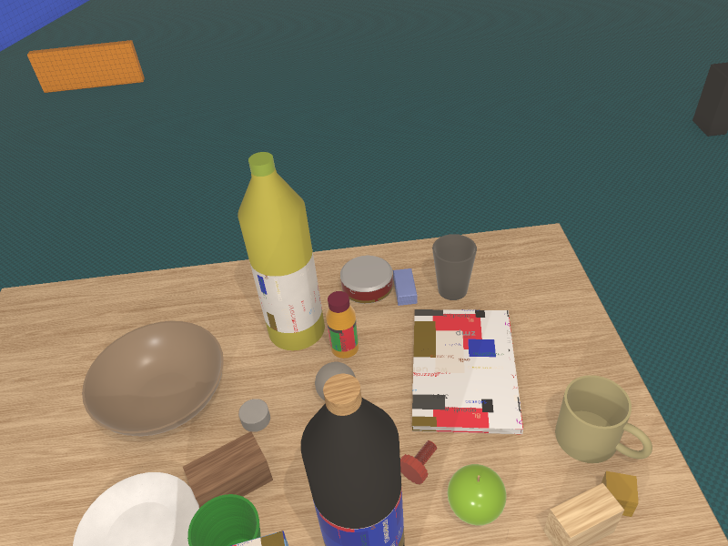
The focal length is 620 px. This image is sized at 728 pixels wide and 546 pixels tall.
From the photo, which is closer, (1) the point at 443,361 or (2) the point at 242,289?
(1) the point at 443,361

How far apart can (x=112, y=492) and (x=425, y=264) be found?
1.905 feet

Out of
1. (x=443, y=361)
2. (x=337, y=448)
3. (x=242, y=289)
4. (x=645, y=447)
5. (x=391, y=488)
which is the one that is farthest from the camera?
(x=242, y=289)

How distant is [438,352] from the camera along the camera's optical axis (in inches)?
35.43

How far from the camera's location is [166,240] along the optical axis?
7.220ft

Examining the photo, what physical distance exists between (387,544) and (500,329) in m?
0.399

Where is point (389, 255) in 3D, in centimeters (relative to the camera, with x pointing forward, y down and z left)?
(107.9, -3.1, -4.5)

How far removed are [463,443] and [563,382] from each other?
17.3 centimetres

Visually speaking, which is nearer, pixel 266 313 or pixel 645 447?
pixel 645 447

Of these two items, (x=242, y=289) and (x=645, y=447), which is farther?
(x=242, y=289)

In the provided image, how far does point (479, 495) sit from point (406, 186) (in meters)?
1.750

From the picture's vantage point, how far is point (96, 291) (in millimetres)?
1062

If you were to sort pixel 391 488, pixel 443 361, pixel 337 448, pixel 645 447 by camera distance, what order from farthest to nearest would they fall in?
pixel 443 361 > pixel 645 447 > pixel 391 488 > pixel 337 448

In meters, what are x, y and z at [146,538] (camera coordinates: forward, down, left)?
(0.737, 0.314, 0.257)

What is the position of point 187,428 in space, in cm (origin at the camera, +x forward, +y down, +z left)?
(84.9, 21.2, 24.1)

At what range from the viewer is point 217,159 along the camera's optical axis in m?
2.566

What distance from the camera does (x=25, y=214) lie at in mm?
2376

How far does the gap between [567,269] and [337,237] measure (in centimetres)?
121.3

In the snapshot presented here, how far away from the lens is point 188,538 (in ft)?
2.135

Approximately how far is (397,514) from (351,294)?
0.437 metres

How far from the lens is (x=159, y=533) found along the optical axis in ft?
2.426

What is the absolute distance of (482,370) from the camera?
87.1cm

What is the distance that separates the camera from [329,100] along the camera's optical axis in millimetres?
2871
